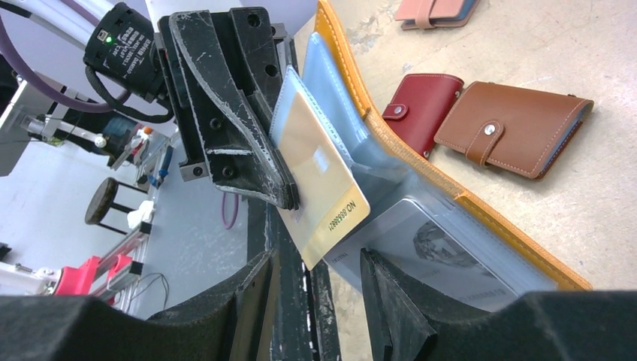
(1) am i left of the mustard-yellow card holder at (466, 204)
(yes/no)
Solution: yes
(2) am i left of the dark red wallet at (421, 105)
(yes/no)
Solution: yes
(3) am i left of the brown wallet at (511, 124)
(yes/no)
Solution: yes
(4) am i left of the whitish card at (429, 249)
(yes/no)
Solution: yes
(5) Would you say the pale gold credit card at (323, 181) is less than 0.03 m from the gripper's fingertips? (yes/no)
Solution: no
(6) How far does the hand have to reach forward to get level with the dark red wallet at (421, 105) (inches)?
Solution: Around 9.3 in to go.
